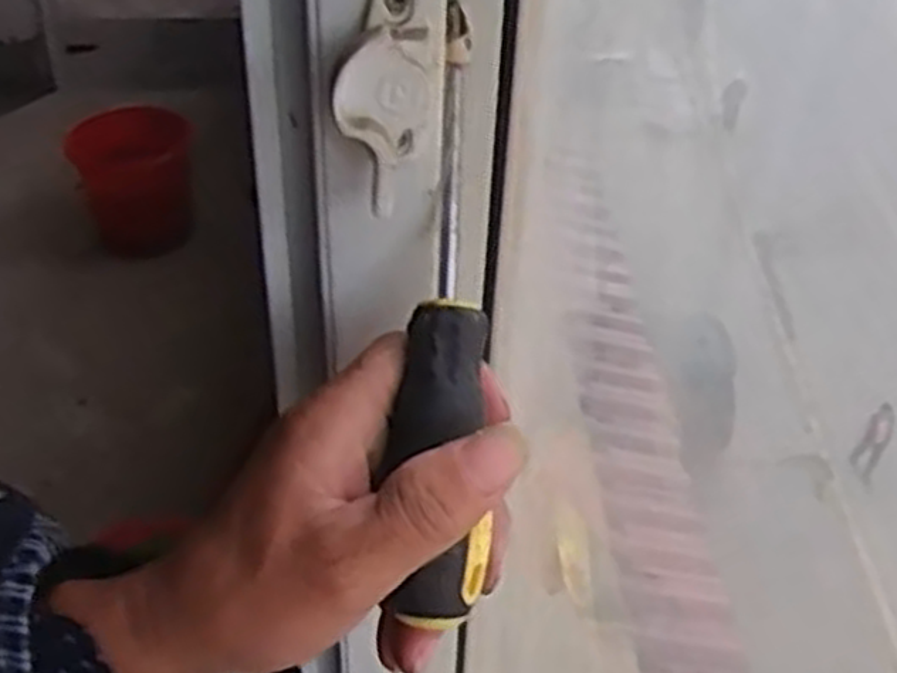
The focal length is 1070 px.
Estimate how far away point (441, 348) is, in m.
0.333
